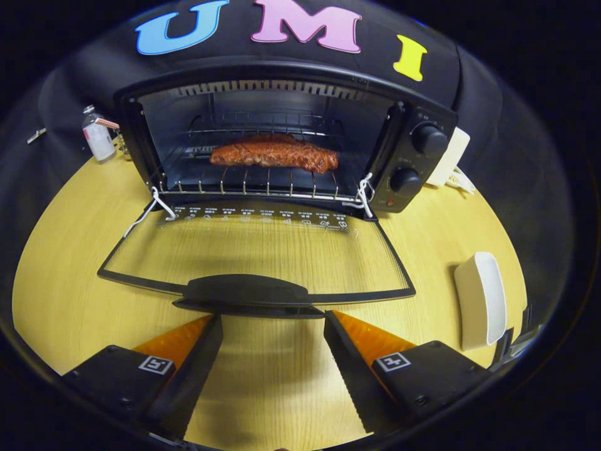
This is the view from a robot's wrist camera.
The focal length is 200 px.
[INFO] measured depth of the food at (275, 153) (millimetres): 182
[INFO] the toaster oven at (278, 125) depth value (millimetres): 343
[INFO] nearer to lens (pixel (275, 267) / pixel (397, 233)): pixel (275, 267)
